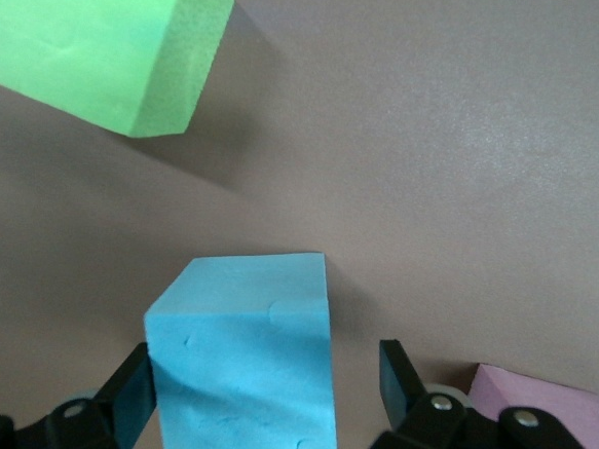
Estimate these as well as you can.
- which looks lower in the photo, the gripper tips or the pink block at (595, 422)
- the pink block at (595, 422)
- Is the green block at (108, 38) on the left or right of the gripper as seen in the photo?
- left
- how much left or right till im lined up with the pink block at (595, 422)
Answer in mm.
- right by 142 mm
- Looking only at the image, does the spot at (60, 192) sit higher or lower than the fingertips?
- higher
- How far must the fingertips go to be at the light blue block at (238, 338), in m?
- 0.042 m
